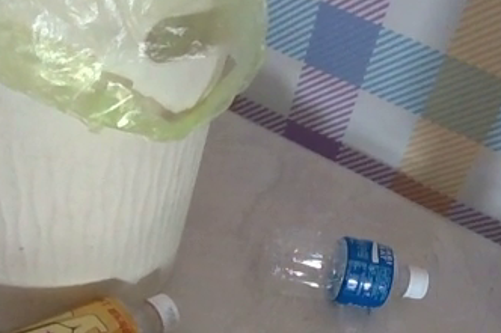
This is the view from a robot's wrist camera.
To centre the blue-labelled bottle @ x=358, y=271 by trimming the frame, which side should I trim, right or left?
Left.
Using clock directions with 12 straight ahead, is the bin @ x=46, y=58 nearer 9 o'clock or 3 o'clock for someone in front of the camera facing it?
3 o'clock.
